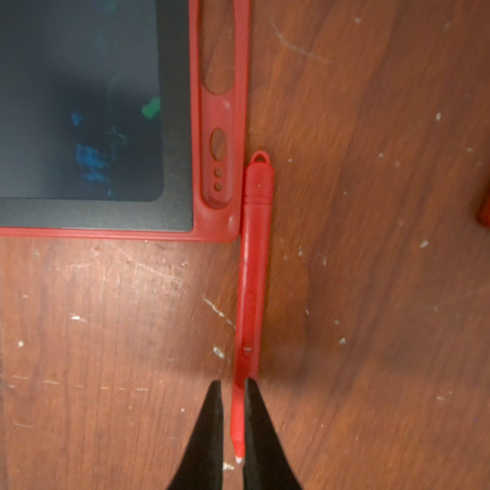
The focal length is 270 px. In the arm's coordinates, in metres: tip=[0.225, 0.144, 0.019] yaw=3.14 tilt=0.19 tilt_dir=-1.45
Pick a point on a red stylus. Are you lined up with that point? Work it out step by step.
Red stylus: at (257, 188)
Spot straight below the gripper: (241, 376)
Gap right in the picture ≈ 0.005 m
Gap up in the picture ≈ 0.067 m
Picture right, in the arm's axes = (cos(yaw), sin(yaw)) = (cos(3.14), sin(3.14)) = (-1.000, 0.002)
Picture up, in the arm's axes = (-sin(yaw), cos(yaw)) = (-0.002, -1.000)
Move = gap right × picture right + gap up × picture up = 0.005 × (-1.000, 0.002) + 0.067 × (-0.002, -1.000) = (-0.005, -0.067) m
Goal = tip + move = (0.225, 0.144) + (-0.005, -0.067) = (0.220, 0.077) m
Distance to move = √((-0.005)² + (-0.067)²) = 0.067 m
Lined up (within 0.02 m)? 0.067 ≥ 0.02, so no
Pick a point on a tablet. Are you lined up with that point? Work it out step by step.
Tablet: at (32, 111)
Spot straight below the gripper: (241, 376)
Gap right in the picture ≈ -0.061 m
Gap up in the picture ≈ 0.087 m
Picture right, in the arm's axes = (cos(yaw), sin(yaw)) = (cos(3.14), sin(3.14)) = (-1.000, 0.002)
Picture up, in the arm's axes = (-sin(yaw), cos(yaw)) = (-0.002, -1.000)
Move = gap right × picture right + gap up × picture up = -0.061 × (-1.000, 0.002) + 0.087 × (-0.002, -1.000) = (0.061, -0.087) m
Goal = tip + move = (0.225, 0.144) + (0.061, -0.087) = (0.286, 0.057) m
Distance to move = √(0.061² + (-0.087)²) = 0.106 m
Lined up (within 0.02 m)? 0.106 ≥ 0.02, so no
